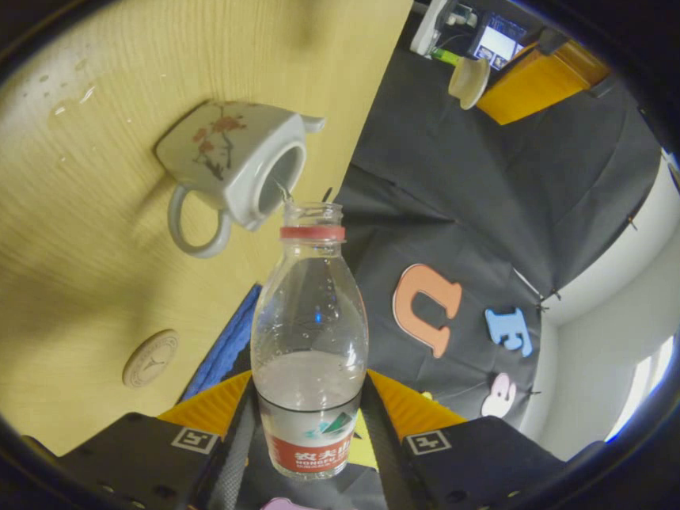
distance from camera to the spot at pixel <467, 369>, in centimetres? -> 78.9 centimetres
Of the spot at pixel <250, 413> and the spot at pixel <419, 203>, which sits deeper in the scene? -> The spot at pixel <419, 203>
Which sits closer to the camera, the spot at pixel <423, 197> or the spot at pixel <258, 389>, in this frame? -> The spot at pixel <258, 389>
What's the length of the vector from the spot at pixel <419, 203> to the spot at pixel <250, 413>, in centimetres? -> 111.5 centimetres
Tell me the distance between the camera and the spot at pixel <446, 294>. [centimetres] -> 91.1 centimetres
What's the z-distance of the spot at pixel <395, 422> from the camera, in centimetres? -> 7.7 centimetres
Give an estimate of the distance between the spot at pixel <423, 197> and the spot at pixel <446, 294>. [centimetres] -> 46.6 centimetres
